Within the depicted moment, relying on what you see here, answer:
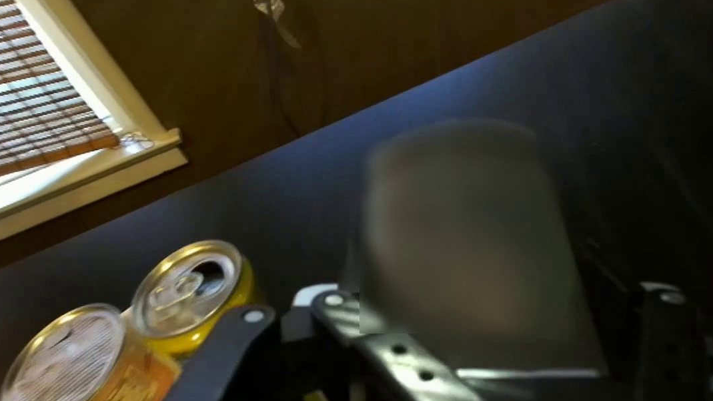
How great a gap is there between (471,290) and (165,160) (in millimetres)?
1047

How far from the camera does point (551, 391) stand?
0.296 ft

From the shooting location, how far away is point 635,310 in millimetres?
120

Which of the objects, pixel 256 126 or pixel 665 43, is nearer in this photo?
pixel 665 43

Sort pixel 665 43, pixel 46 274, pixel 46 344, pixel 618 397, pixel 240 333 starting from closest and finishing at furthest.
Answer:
pixel 618 397 → pixel 240 333 → pixel 46 344 → pixel 665 43 → pixel 46 274

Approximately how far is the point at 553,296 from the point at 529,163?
4.8cm

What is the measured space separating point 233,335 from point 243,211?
403mm

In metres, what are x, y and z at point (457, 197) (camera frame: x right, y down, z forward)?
(0.030, -0.001, 0.143)

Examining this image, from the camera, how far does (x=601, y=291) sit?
137 millimetres

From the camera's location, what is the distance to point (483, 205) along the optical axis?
140 millimetres

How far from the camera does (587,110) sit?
0.436m

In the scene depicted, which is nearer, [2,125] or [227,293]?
[227,293]

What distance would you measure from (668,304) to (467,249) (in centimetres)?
5.0

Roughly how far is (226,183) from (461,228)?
0.440 m

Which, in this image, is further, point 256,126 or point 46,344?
point 256,126

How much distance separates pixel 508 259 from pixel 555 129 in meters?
0.342

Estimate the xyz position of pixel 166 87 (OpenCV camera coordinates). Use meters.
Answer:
(-0.379, -0.225, 1.001)

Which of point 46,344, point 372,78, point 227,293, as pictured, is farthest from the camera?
point 372,78

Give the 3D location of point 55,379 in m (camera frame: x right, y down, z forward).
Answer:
(-0.198, 0.118, 0.330)

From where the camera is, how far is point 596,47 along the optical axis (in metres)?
0.494

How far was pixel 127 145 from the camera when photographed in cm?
107.4

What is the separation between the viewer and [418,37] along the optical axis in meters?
1.052

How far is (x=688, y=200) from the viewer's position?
0.341m
